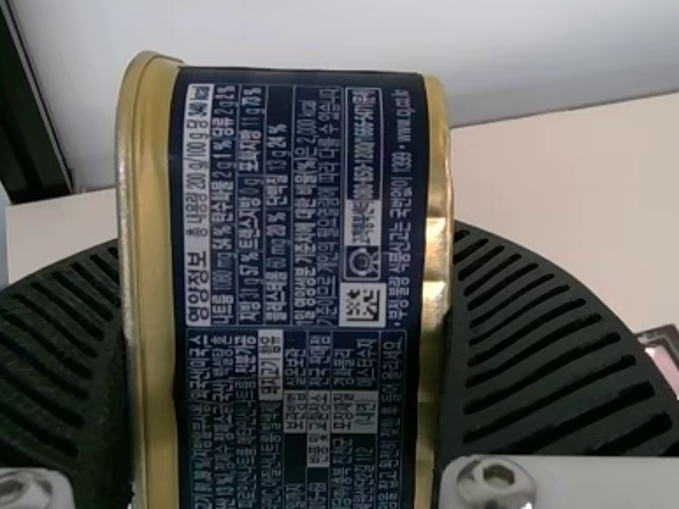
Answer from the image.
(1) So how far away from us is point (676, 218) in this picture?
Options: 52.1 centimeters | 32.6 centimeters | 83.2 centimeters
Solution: 52.1 centimeters
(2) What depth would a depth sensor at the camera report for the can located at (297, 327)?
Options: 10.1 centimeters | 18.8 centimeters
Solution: 10.1 centimeters
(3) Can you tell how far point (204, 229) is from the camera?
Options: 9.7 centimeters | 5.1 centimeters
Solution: 9.7 centimeters
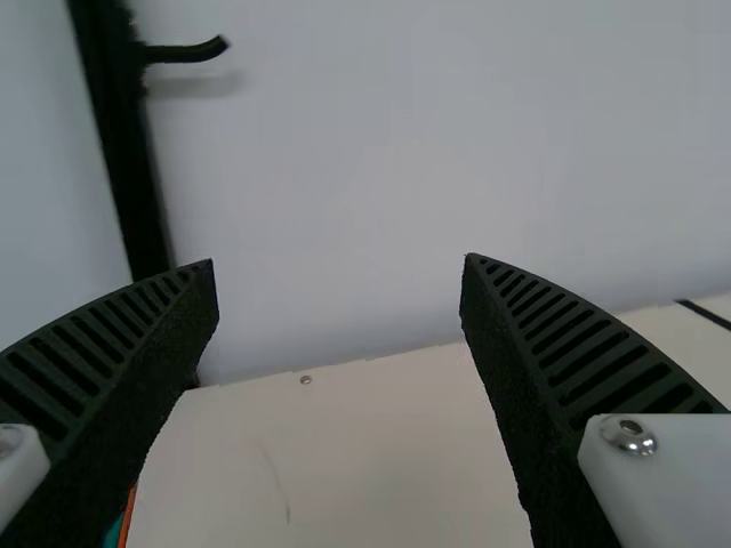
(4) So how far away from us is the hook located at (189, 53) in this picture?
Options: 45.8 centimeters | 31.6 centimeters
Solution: 45.8 centimeters
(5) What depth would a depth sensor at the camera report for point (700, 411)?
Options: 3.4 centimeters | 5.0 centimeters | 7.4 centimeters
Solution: 7.4 centimeters
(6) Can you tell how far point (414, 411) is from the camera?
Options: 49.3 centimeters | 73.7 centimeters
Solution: 49.3 centimeters
